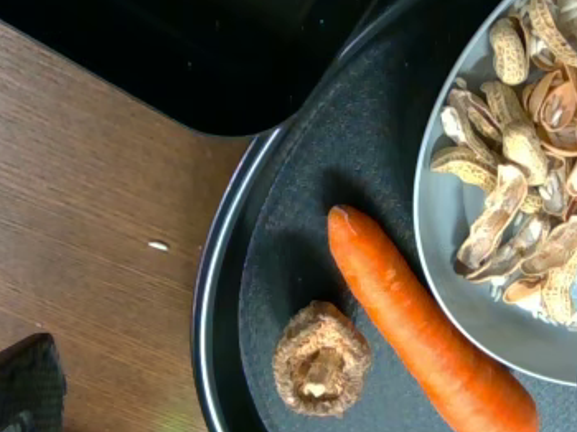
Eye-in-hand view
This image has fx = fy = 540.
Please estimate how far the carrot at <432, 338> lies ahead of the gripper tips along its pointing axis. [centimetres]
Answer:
around 7.8 centimetres
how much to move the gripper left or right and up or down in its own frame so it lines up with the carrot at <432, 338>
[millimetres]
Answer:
right 39 millimetres / down 69 millimetres
